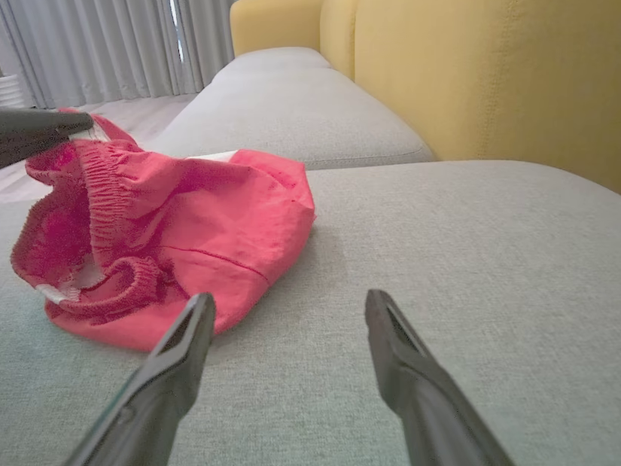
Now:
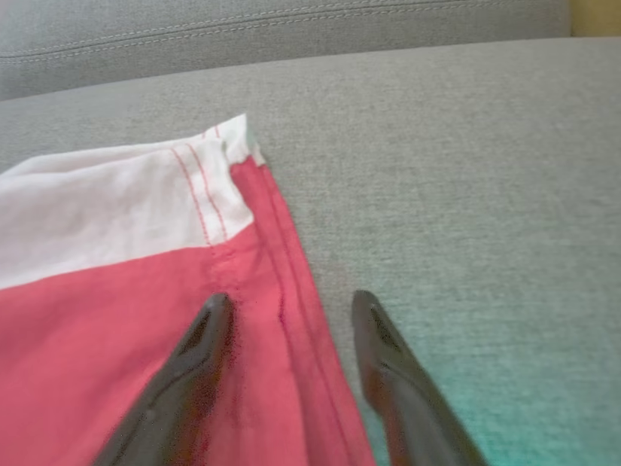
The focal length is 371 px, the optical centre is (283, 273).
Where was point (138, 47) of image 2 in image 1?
hidden
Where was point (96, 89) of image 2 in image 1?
hidden
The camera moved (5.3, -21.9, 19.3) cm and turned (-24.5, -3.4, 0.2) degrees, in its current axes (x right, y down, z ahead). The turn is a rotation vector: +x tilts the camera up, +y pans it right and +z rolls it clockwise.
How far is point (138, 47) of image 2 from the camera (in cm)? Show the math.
In image 1: hidden, so can't triangulate
Estimated depth: about 30.6 cm
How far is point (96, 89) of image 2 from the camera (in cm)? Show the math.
In image 1: hidden, so can't triangulate
Estimated depth: about 19.6 cm
